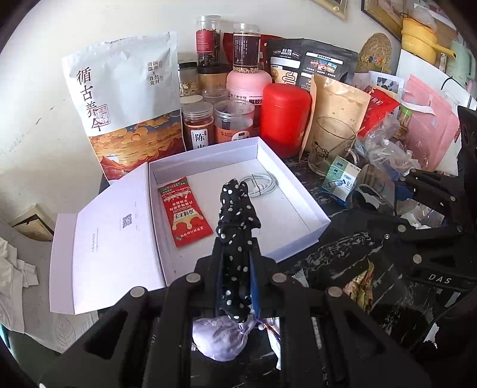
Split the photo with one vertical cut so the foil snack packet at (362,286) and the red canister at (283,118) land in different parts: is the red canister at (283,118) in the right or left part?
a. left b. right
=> a
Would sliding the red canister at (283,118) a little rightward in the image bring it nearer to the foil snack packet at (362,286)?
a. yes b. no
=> a
